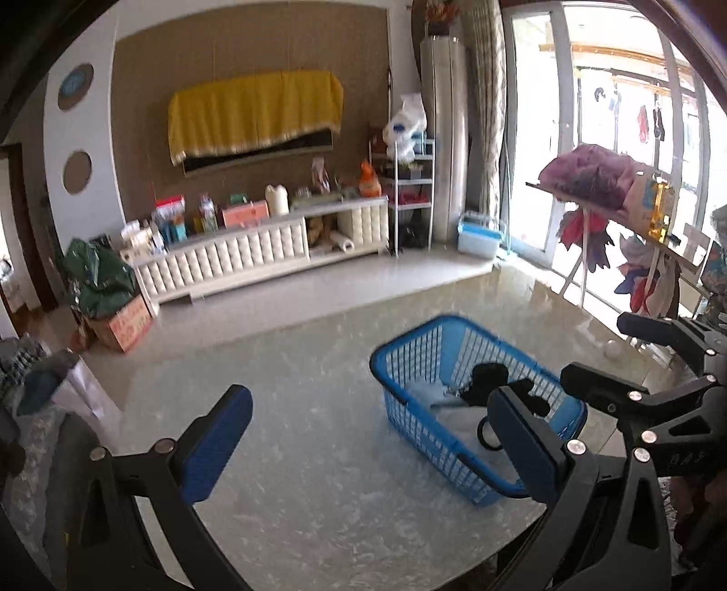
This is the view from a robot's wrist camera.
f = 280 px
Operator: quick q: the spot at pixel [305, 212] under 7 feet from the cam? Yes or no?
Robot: yes
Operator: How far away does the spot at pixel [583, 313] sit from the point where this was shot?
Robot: Around 2 feet.
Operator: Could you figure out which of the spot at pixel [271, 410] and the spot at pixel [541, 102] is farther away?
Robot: That would be the spot at pixel [541, 102].
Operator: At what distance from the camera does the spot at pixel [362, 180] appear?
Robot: Roughly 6 feet.
